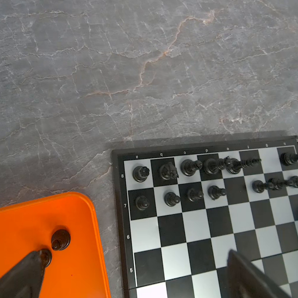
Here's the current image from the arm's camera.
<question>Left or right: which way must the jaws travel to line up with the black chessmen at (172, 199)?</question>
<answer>Right.</answer>
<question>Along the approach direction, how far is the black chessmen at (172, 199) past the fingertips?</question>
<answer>12.2 cm.</answer>
